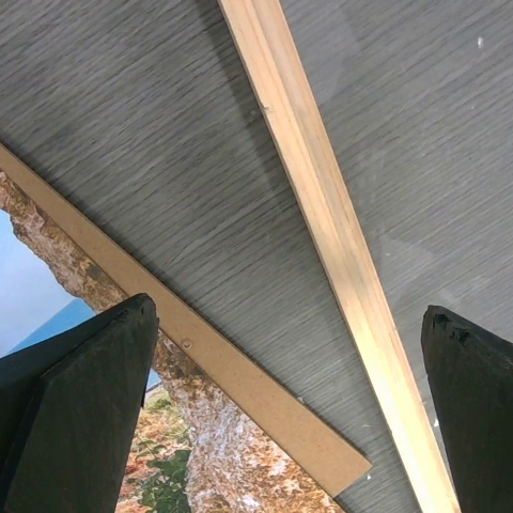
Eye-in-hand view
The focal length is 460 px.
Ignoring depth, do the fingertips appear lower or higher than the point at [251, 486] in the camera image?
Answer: Higher.
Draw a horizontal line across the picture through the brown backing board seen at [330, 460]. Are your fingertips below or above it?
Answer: Above.
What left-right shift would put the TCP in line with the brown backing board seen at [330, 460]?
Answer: 0.8in to the right.
